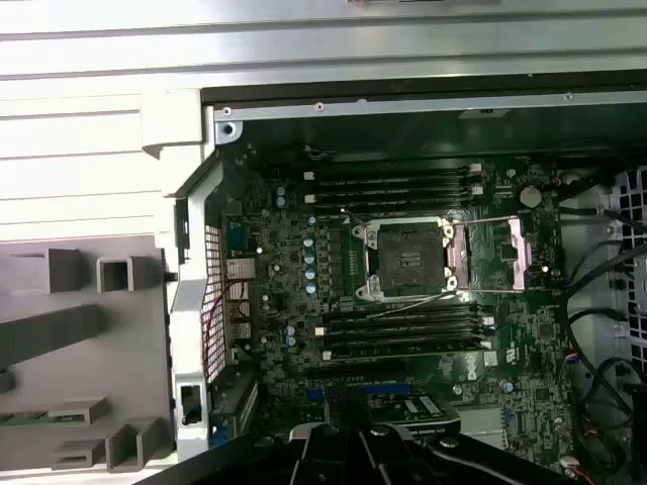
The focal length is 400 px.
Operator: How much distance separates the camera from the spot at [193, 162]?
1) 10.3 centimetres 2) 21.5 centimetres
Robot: 2)
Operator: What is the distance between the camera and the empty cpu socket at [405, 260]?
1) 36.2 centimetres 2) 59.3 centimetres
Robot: 1)
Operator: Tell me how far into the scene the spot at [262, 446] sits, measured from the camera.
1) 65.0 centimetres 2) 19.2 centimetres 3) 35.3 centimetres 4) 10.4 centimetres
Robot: 4)
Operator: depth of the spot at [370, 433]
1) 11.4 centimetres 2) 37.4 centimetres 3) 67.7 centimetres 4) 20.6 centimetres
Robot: 1)
